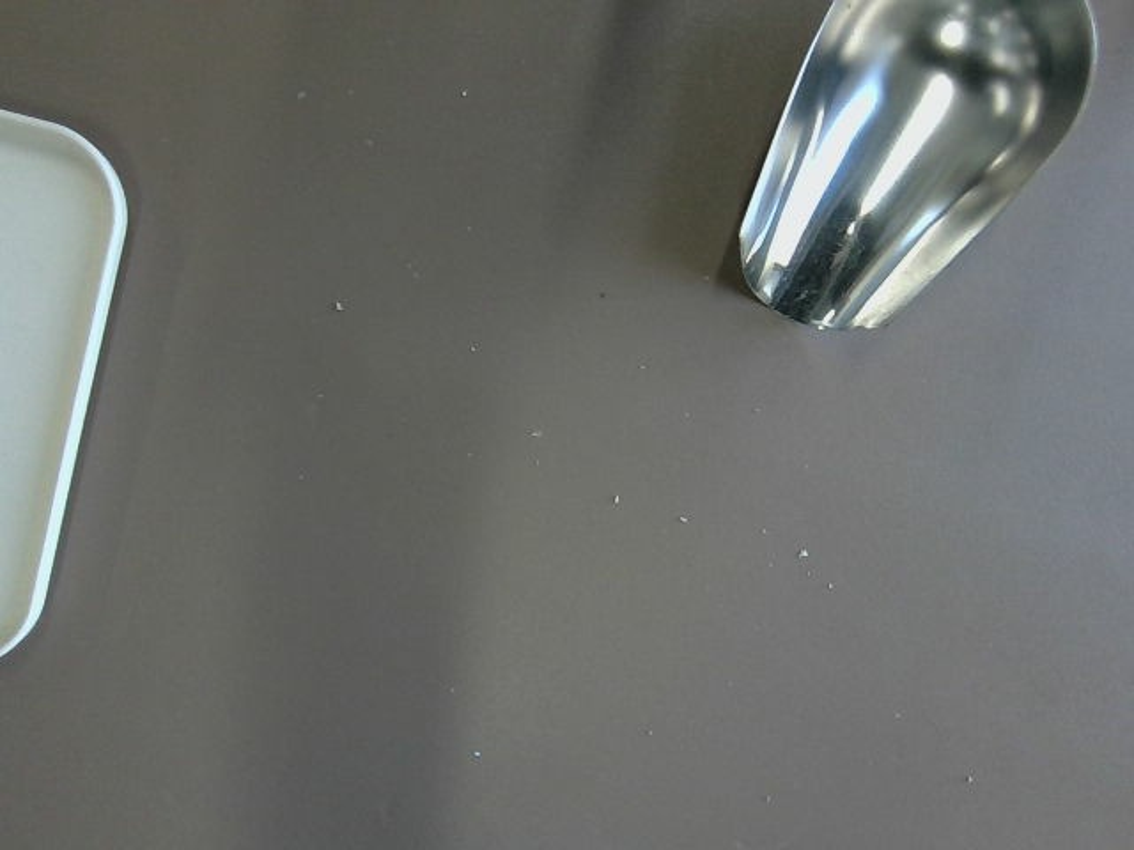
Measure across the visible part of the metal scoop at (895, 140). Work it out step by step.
True size: about 9.1 cm
Edges: (789, 94), (1016, 193)
Apparent size = sqrt((1016 - 789)^2 + (193 - 94)^2) = 248 px
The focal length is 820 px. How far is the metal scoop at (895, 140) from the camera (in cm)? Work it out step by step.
Distance = focal length * true size / apparent size = 820 * 9.1 / 248 = 30.1 cm
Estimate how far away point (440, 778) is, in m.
0.344
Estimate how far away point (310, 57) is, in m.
0.325
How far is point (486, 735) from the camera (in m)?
0.343
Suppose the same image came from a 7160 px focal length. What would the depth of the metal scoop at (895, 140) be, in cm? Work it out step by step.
Distance = focal length * true size / apparent size = 7160 * 9.1 / 248 = 262.7 cm
